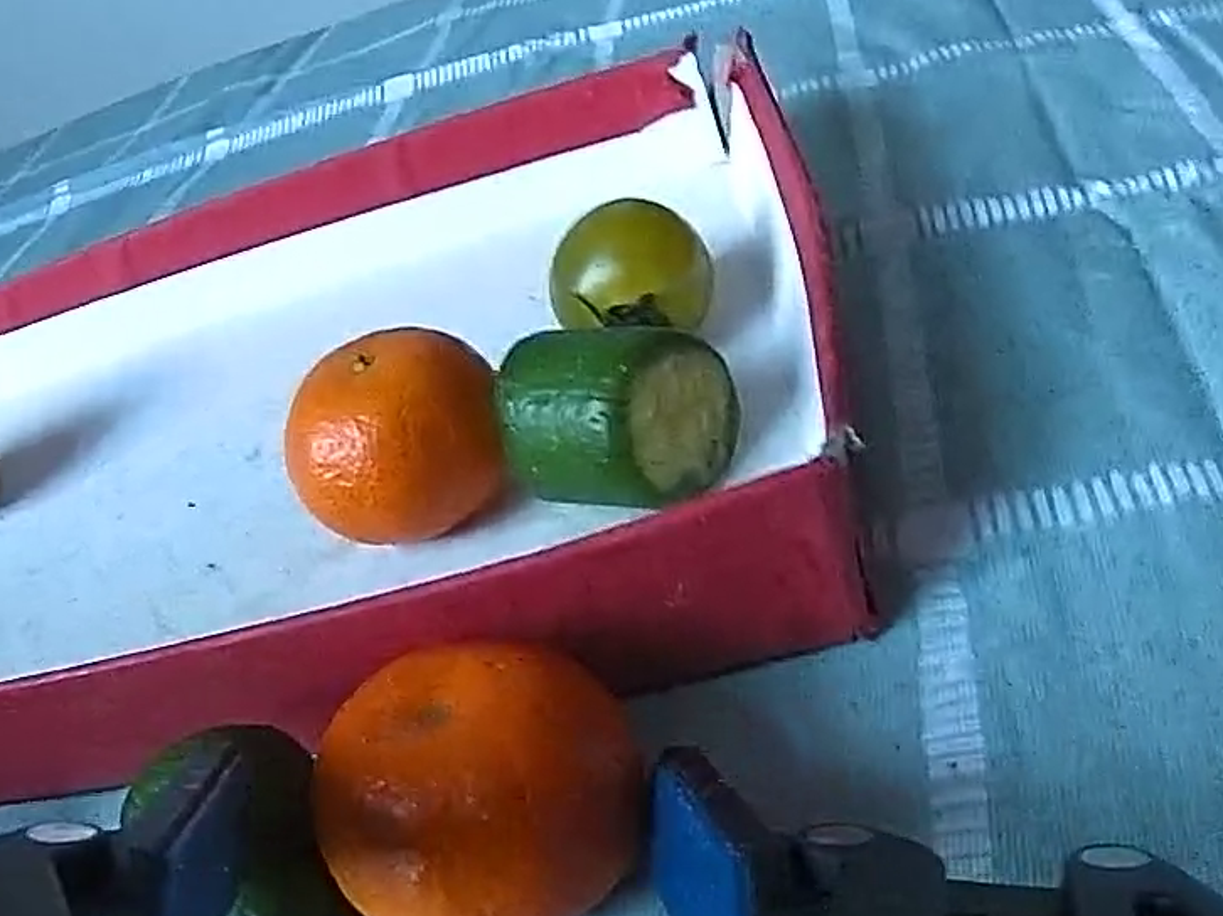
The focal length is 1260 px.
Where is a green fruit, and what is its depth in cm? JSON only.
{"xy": [634, 260], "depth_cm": 24.6}
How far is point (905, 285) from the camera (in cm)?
25.1
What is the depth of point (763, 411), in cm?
22.8
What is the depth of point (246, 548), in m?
0.261
